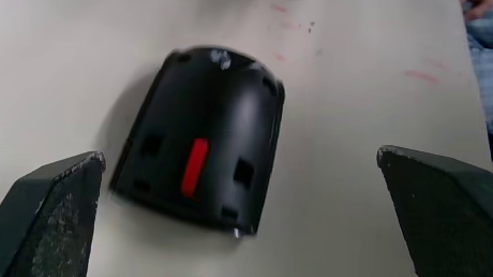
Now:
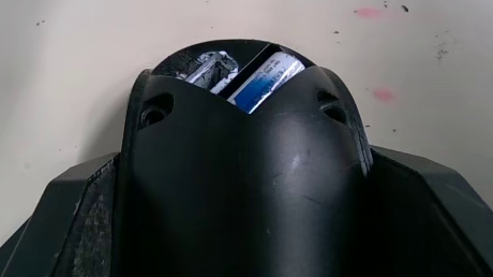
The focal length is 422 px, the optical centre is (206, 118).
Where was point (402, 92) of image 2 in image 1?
[286, 67]
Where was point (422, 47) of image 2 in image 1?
[307, 54]
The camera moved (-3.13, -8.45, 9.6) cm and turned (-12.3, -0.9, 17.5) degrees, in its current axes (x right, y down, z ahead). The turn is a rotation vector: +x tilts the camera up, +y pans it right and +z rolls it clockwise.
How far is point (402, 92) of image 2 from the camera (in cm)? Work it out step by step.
Same point in image 1: (286, 67)
Lens distortion: small
Corrected for the turn = (286, 67) rotated by (12.3, 0.9, -17.5) degrees = (263, -52)
Parallax in y = -52 - 92 = -144 px
Pixels from centre = -52 - 118 = -170 px
Depth = (focal length * move down - pixels from centre * move ahead) / parallax = (422 * (-8.45) - (-170) * 9.6) / (-144) = (-3565.9 - (-1632)) / (-144) = -1933.9 / (-144) = 13.4 cm
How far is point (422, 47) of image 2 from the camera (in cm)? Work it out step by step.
Same point in image 1: (307, 54)
Lens distortion: small
Corrected for the turn = (307, 54) rotated by (12.3, 0.9, -17.5) degrees = (281, -74)
Parallax in x = 281 - 422 = -141 px
Pixels from centre = 281 - 206 = 75 px
Depth = (focal length * move right - pixels from centre * move ahead) / parallax = (422 * (-3.13) - 75 * 9.6) / (-141) = (-1320.86 - 720) / (-141) = -2040.86 / (-141) = 14.5 cm
